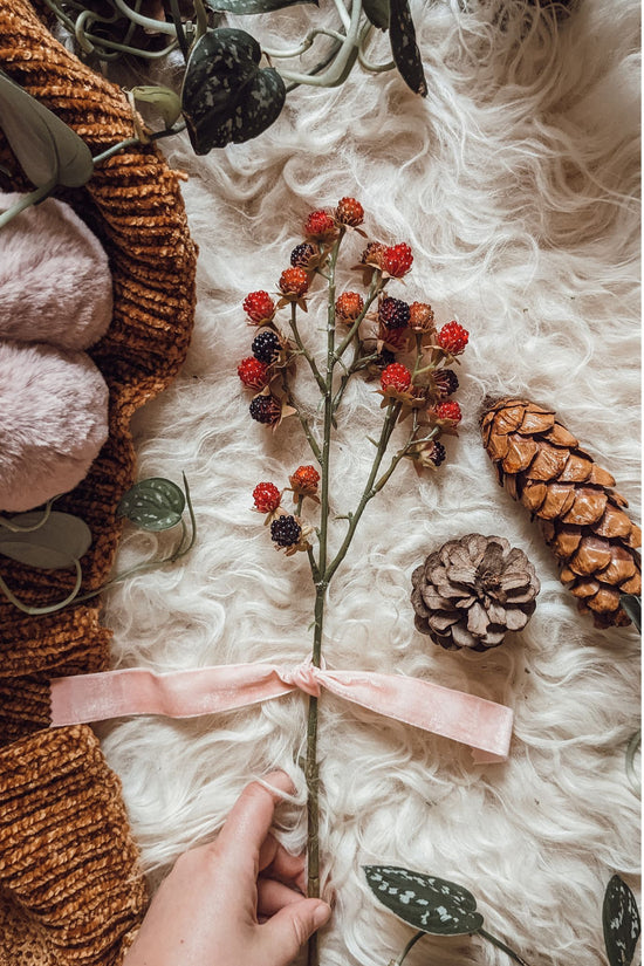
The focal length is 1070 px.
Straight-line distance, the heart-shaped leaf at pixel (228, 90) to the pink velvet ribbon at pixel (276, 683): 10.5 inches.
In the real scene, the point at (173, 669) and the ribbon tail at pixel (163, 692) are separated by 0.5 inches, point to point.
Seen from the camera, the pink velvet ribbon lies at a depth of 20.1 inches.
